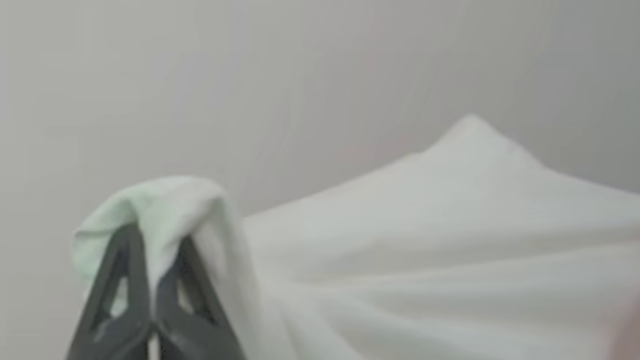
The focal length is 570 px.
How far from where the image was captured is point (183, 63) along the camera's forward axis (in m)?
0.398

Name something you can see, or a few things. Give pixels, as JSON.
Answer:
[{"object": "white sleeve", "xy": [429, 288]}]

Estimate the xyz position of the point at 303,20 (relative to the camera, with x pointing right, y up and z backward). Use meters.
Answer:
(-0.013, 0.121, -0.437)

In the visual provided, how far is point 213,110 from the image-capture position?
409 millimetres

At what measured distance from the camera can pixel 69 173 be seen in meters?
0.373

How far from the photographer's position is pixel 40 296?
39.6 centimetres

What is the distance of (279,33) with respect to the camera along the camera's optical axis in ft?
1.407

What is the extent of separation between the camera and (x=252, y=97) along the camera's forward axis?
1.378ft

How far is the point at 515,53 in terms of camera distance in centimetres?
50.9

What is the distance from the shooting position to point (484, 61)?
19.65 inches
